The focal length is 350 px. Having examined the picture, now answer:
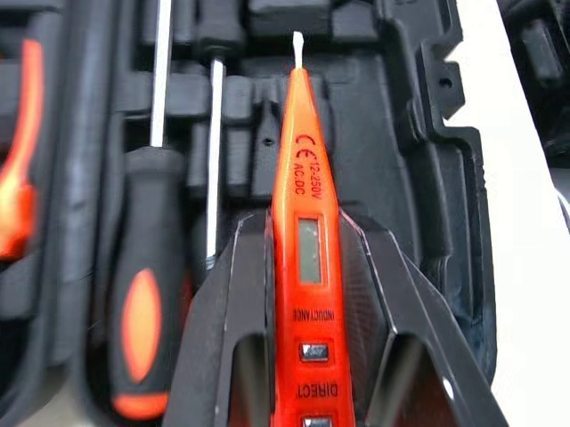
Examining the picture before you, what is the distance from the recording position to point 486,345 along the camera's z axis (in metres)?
0.119

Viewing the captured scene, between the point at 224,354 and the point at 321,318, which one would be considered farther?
the point at 321,318

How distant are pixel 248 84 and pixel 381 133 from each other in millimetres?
63

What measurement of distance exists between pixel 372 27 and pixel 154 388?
16.4 cm

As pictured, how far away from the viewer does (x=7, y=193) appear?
0.417ft

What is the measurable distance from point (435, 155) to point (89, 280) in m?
0.132

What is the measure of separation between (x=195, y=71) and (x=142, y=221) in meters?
0.069

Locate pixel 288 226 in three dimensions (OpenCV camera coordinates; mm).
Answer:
(1, 3, 84)

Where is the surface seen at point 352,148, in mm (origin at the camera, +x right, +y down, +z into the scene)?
(29, -28, 151)

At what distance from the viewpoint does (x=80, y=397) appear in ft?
0.334

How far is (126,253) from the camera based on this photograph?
4.54 inches

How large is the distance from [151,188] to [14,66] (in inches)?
3.26

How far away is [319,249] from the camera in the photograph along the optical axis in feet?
0.274

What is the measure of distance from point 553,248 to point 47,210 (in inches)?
8.33

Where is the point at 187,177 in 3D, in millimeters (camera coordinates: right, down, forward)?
(-38, -14, 136)

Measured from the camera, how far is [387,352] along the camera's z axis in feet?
0.191

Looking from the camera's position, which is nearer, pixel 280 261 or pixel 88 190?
pixel 280 261

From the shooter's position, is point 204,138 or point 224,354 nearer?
point 224,354

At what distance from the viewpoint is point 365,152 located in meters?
0.152

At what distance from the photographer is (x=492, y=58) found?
18.2 cm

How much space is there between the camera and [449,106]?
13.5 centimetres

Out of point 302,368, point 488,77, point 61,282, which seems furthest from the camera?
point 488,77

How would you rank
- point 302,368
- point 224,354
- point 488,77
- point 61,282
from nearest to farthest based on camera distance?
point 224,354, point 302,368, point 61,282, point 488,77
